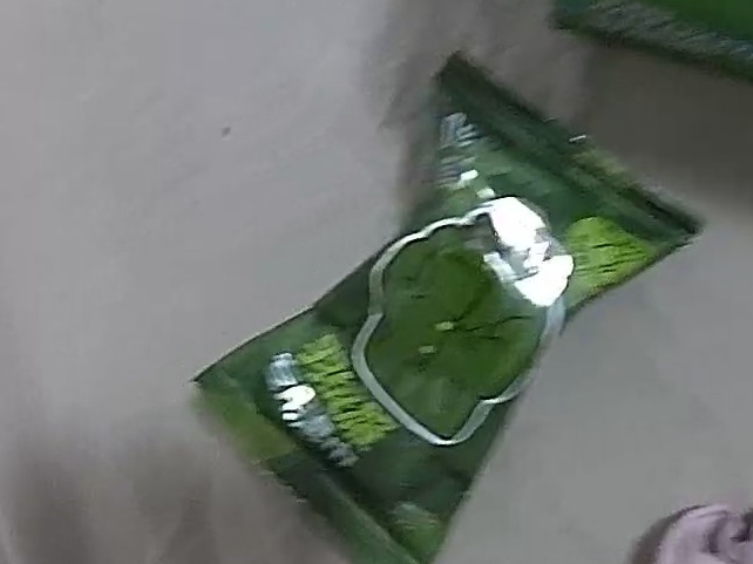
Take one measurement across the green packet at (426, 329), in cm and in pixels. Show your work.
Physical span ≈ 12.7 cm
Opposite edges: (296, 493), (579, 137)
Apparent span = sqrt((579 - 296)^2 + (493 - 137)^2) = 455 px
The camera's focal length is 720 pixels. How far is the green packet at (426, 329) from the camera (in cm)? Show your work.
Depth = focal length * physical span / apparent span = 720 * 12.7 / 455 = 20.1 cm
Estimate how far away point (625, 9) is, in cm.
17.8
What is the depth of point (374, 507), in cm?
19.8
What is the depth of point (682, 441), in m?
0.205
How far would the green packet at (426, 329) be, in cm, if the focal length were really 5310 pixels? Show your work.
Depth = focal length * physical span / apparent span = 5310 * 12.7 / 455 = 148.2 cm
